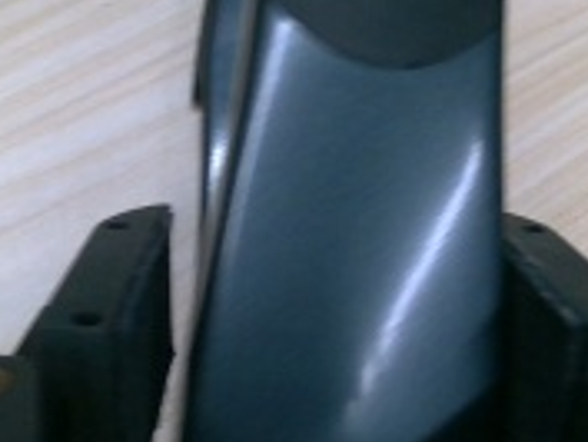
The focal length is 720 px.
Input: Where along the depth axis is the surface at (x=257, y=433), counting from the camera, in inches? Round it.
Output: 3
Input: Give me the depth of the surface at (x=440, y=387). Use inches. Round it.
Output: 3
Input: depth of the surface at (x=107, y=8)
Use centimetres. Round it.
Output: 18
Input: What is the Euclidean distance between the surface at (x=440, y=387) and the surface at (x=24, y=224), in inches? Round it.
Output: 4
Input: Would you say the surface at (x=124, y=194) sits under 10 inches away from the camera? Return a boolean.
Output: true
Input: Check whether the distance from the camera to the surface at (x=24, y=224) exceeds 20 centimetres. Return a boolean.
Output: false
